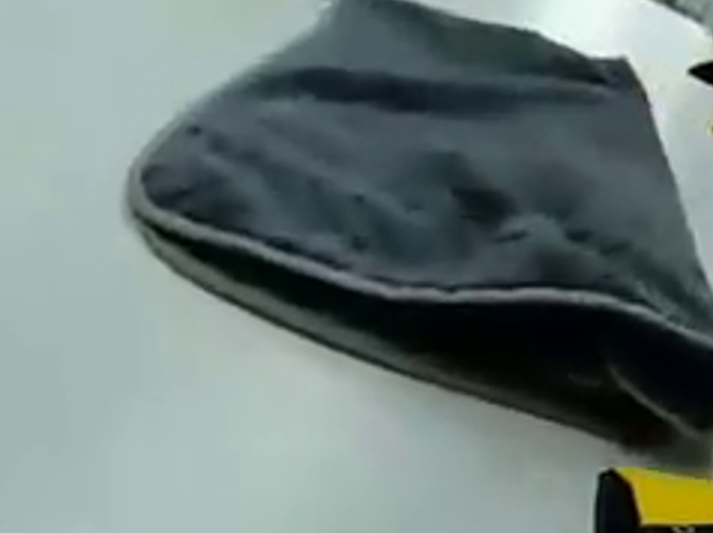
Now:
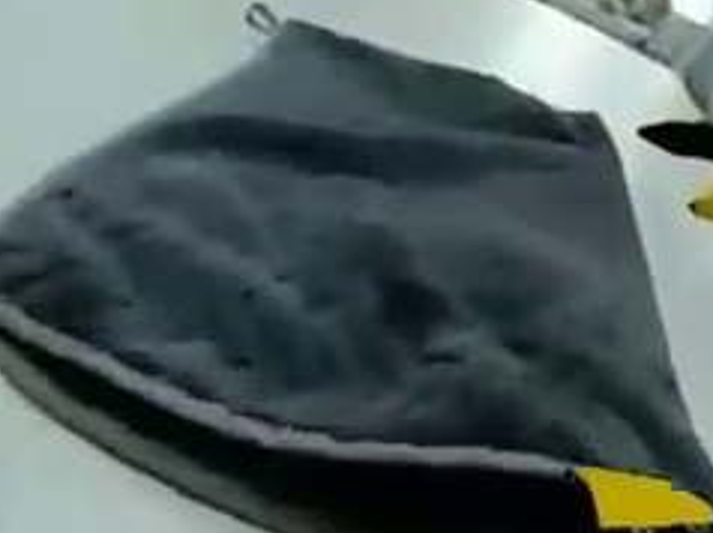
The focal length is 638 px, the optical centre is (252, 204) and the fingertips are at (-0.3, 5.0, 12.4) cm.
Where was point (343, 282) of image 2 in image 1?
[429, 190]
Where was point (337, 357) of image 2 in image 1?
[432, 241]
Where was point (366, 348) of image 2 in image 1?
[454, 234]
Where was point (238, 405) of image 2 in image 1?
[364, 273]
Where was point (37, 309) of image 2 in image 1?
[197, 214]
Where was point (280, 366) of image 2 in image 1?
[389, 249]
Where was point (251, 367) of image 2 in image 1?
[367, 250]
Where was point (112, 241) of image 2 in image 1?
[247, 162]
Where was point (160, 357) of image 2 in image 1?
[300, 241]
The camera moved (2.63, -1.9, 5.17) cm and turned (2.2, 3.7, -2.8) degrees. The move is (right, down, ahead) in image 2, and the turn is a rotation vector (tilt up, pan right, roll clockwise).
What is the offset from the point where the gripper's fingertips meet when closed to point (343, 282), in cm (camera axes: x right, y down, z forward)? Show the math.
Same point in image 1: (429, 190)
Lens distortion: small
Without the rotation = (429, 190) rotated by (-2.2, -3.7, 2.8) degrees = (385, 222)
Shift in y = 222 − 282 = -60 px
Pixels from centre = 222 − 204 = 18 px
Depth = (focal length × move down − pixels from centre × move ahead) / shift = (638 × (-1.9) − 18 × 5.17) / (-60) = (-1212.2 − 93.06) / (-60) = -1305.26 / (-60) = 21.8 cm
Right of the camera = (x − centre x) × depth / focal length = (343 − 252) × 21.8 / 638 = 3.1 cm
Down from the camera = (y − centre y) × depth / focal length = (282 − 204) × 21.8 / 638 = 2.7 cm
Offset = (right, down, depth) − fingertips = (3.1, 2.7, 21.8) − (-0.3, 5.0, 12.4) = (3.4, -2.3, 9.4) cm
Between the fingers? no
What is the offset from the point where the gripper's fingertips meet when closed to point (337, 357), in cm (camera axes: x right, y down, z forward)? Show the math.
Same point in image 1: (432, 241)
Lens distortion: small
Without the rotation = (432, 241) rotated by (-2.2, -3.7, 2.8) degrees = (386, 273)
Shift in y = 273 − 357 = -84 px
Pixels from centre = 273 − 204 = 69 px
Depth = (focal length × move down − pixels from centre × move ahead) / shift = (638 × (-1.9) − 69 × 5.17) / (-84) = (-1212.2 − 356.73) / (-84) = -1568.93 / (-84) = 18.7 cm
Right of the camera ≈ 2.6 cm
Down from the camera ≈ 4.6 cm
Offset = (right, down, depth) − fingertips = (2.6, 4.6, 18.7) − (-0.3, 5.0, 12.4) = (2.9, -0.4, 6.3) cm
Between the fingers? no
